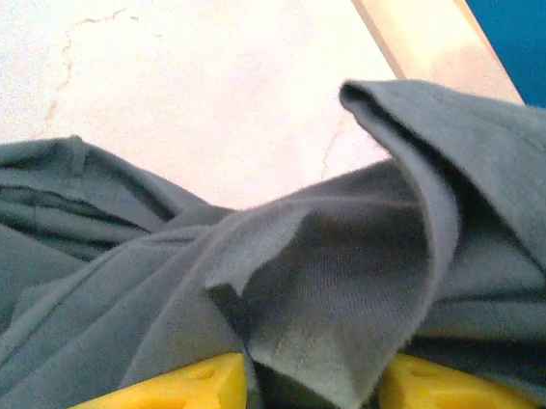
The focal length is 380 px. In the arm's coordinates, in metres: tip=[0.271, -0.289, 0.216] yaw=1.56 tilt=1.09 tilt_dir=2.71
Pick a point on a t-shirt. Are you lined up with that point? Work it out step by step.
T-shirt: at (335, 290)
Where the gripper would land if it went straight down: (312, 372)
Error right in the picture ≈ -0.008 m, after correcting for the viewing angle (in raw pixels, the point is right of the landing spot)
Error up in the picture ≈ 0.014 m
Picture right, in the arm's axes = (cos(yaw), sin(yaw)) = (cos(1.56), sin(1.56)) = (0.011, 1.000)
Picture up, in the arm's axes = (-sin(yaw), cos(yaw)) = (-1.000, 0.011)
Move = error right · picture right + error up · picture up = -0.008 · (0.011, 1.000) + 0.014 · (-1.000, 0.011) = (-0.014, -0.008) m
Goal = tip + move = (0.271, -0.289) + (-0.014, -0.008) = (0.257, -0.297) m
Distance to move = √((-0.014)² + (-0.008)²) = 0.016 m
Lined up (within 0.02 m)? 0.016 < 0.02, so yes
